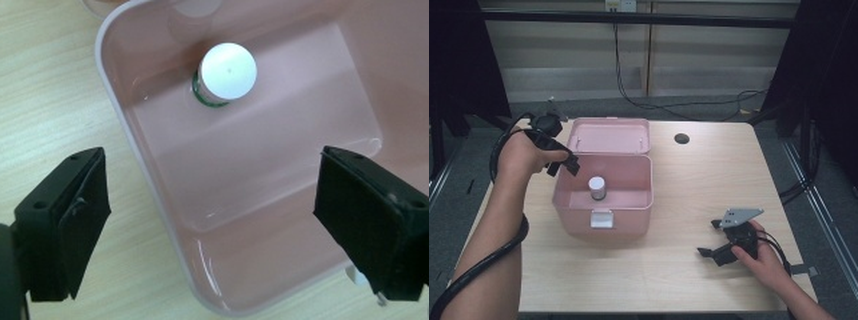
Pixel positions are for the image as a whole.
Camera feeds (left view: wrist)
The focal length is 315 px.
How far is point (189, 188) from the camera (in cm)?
27.3
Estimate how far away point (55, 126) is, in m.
0.262
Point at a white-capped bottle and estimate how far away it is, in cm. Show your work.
Pixel: (227, 73)
Edge pixels: (225, 43), (225, 103)
Apparent size = 103 - 43 = 60 px
Physical size ≈ 4.2 cm
Depth = focal length * physical size / apparent size = 315 * 4.2 / 60 = 22.1 cm
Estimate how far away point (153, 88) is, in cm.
27.0
